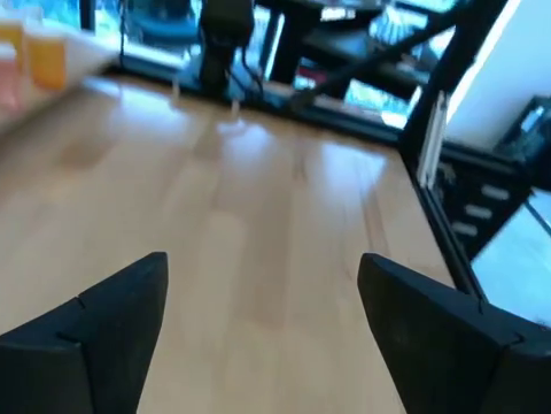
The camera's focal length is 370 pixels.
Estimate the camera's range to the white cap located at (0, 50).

Seen from the camera, the white cap located at (0, 50) lies at a depth of 37.1 cm.

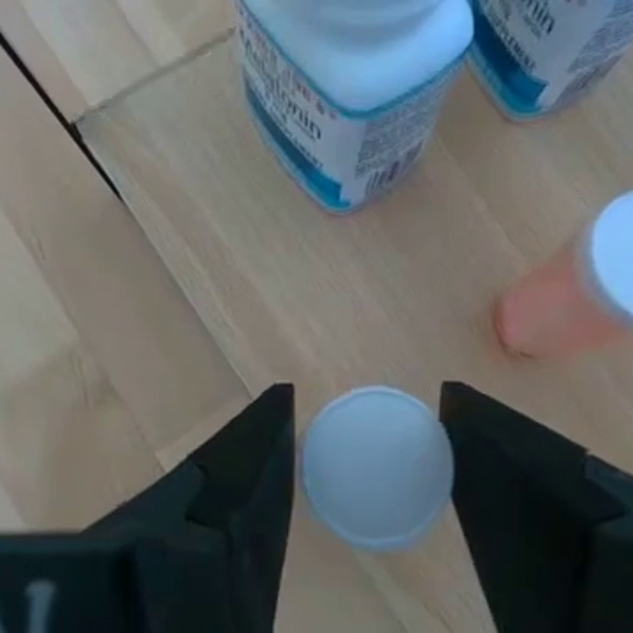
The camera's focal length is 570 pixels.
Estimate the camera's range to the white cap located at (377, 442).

Seen from the camera, the white cap located at (377, 442) lies at a depth of 9.7 cm.

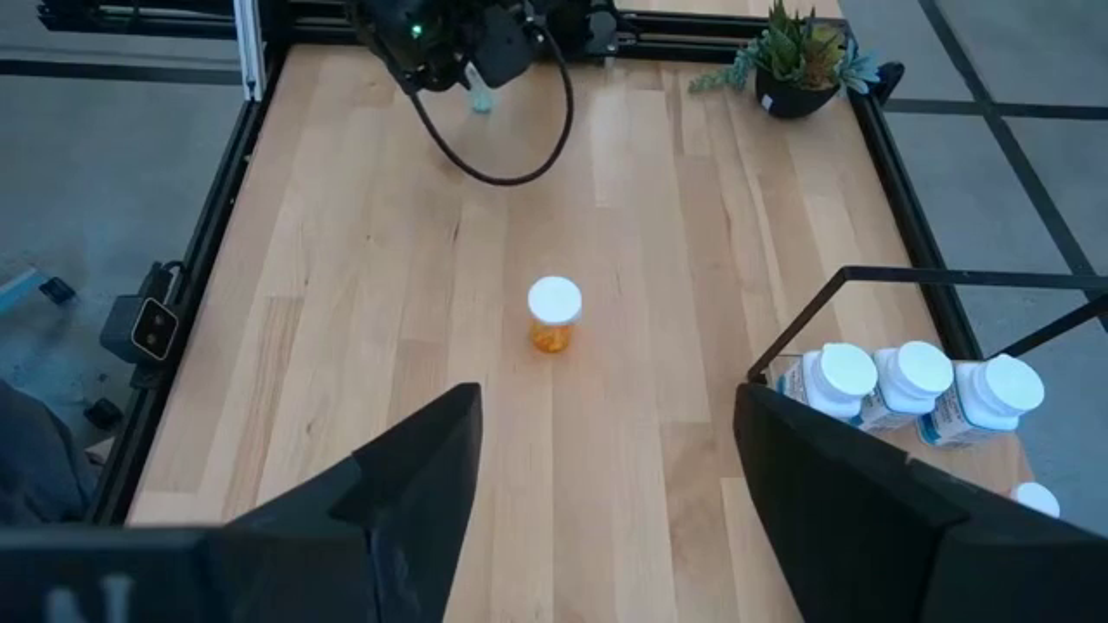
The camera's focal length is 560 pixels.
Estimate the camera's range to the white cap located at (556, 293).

Seen from the camera, the white cap located at (556, 293) lies at a depth of 47.5 cm.

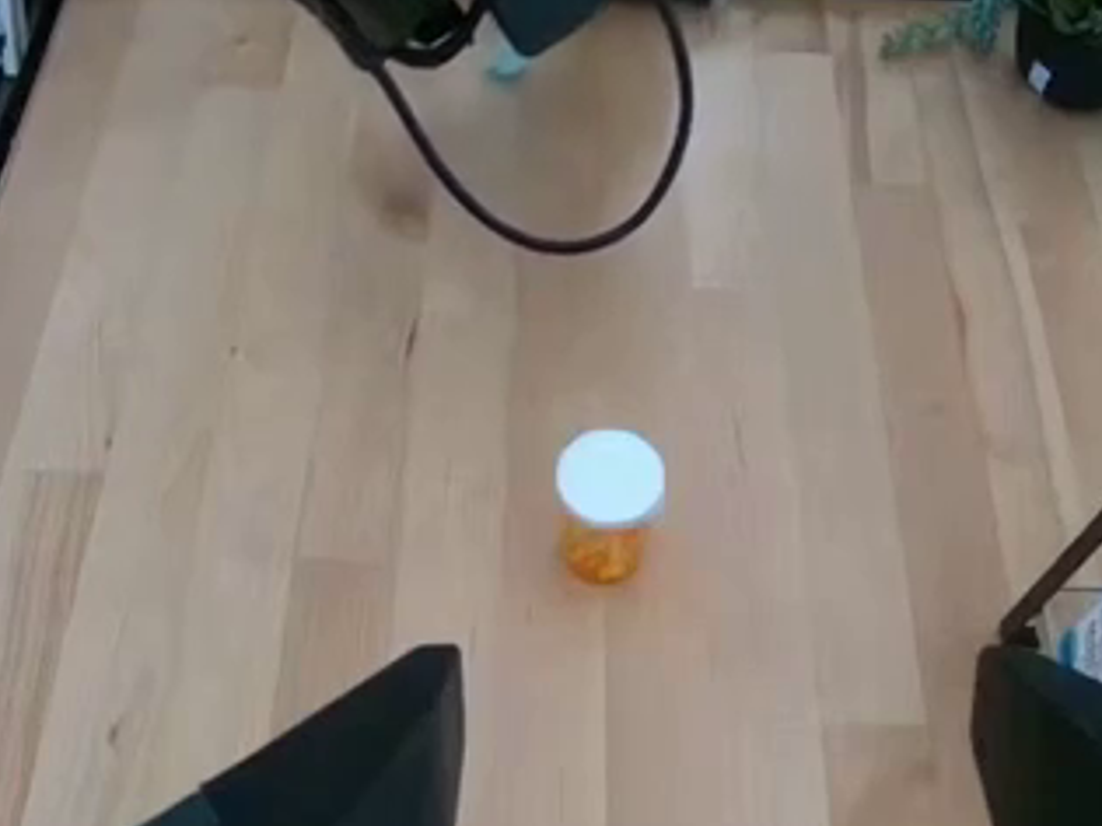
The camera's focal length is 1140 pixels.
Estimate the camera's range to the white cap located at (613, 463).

Seen from the camera, the white cap located at (613, 463) lies at a depth of 47.5 cm.

